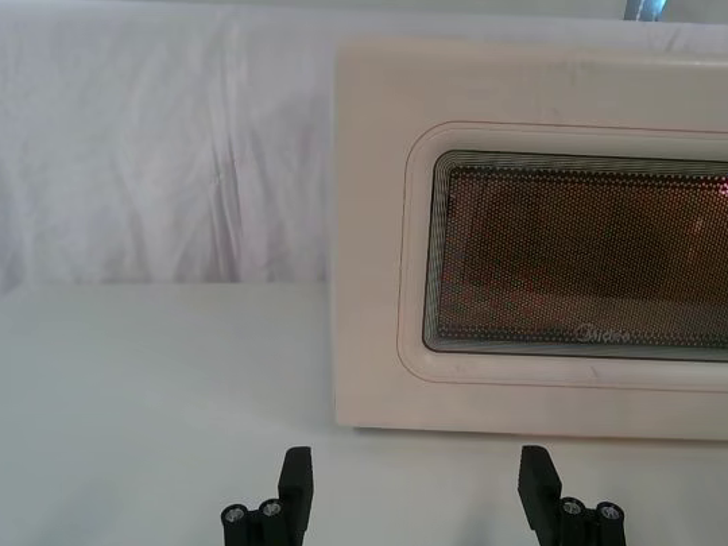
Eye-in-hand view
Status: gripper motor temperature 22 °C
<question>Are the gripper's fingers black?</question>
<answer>Yes, both of the gripper's fingers are black.</answer>
<question>Is the point at (131, 409) less than 0.2 m from the camera? Yes or no?</question>
<answer>No.</answer>
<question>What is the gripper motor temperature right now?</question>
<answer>22 °C</answer>
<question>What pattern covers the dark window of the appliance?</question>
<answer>A mesh of tiny dots</answer>
<question>Which lies at the greater depth: the point at (608, 241) or the point at (143, 171)?</question>
<answer>The point at (143, 171).</answer>
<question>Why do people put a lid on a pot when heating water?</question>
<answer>A lid keeps the heat in, so the water boils sooner.</answer>
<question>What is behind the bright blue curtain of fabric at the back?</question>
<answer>The fabric is white, not blue.</answer>
